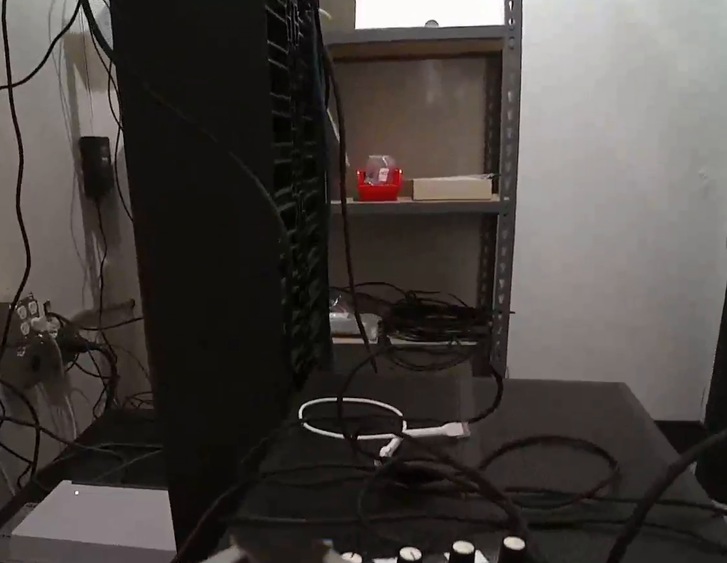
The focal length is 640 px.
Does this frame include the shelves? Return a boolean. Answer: True
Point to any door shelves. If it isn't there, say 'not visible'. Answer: not visible
